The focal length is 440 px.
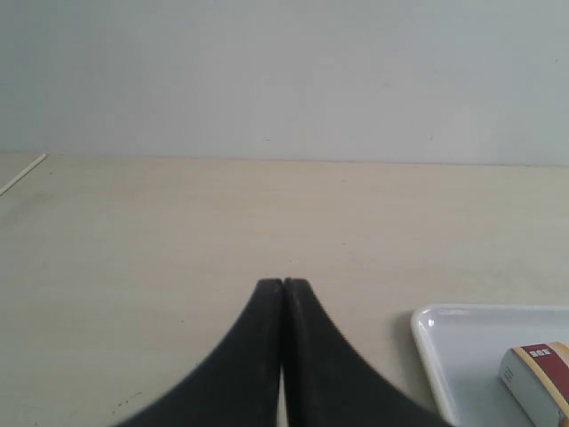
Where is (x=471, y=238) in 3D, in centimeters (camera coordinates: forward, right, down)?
(50.9, 21.8, 5.2)

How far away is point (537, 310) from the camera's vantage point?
1.309 ft

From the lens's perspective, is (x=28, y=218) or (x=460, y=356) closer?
(x=460, y=356)

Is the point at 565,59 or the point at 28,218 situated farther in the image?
the point at 565,59

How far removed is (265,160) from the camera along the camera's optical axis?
70.4cm

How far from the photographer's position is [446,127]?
0.666m

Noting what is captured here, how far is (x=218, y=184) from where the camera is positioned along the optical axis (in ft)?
2.061

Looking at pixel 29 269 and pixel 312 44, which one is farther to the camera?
pixel 312 44

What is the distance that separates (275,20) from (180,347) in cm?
43.2

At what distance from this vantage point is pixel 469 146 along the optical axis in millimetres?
682

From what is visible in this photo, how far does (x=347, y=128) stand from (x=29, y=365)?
49.9 cm

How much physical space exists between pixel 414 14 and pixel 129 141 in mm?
458

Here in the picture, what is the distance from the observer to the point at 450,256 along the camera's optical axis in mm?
479

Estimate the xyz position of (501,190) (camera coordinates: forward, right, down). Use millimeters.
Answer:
(617, 306, -4)

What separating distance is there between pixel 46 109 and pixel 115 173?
148mm

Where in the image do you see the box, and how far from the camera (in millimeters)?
(537, 378), 257 millimeters

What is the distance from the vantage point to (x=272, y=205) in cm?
57.3

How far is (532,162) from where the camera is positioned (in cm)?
69.3
